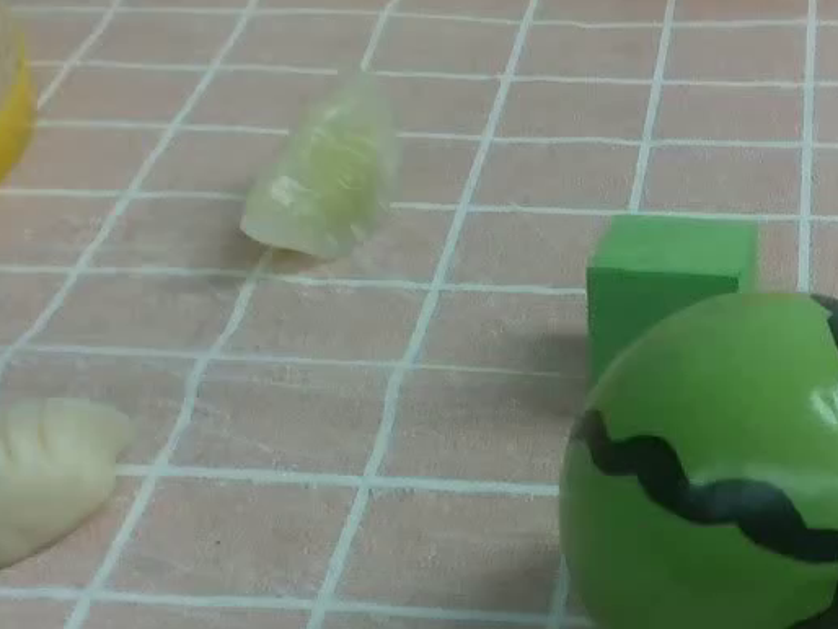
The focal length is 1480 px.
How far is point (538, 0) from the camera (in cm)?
52.2
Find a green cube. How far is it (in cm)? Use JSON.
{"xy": [672, 259], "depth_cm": 33.1}
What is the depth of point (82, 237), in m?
0.42
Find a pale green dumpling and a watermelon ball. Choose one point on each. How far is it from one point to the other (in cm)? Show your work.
Pale green dumpling: pixel (325, 186), depth ≈ 42.3 cm
Watermelon ball: pixel (775, 471), depth ≈ 23.5 cm
Difference across the image ≈ 14.0 cm
Depth difference = 42.3 - 23.5 = 18.8 cm
Straight-line distance = sqrt(difference across the image^2 + depth difference^2) = sqrt(14.0^2 + 18.8^2) = 23.4 cm
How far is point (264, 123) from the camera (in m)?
0.47
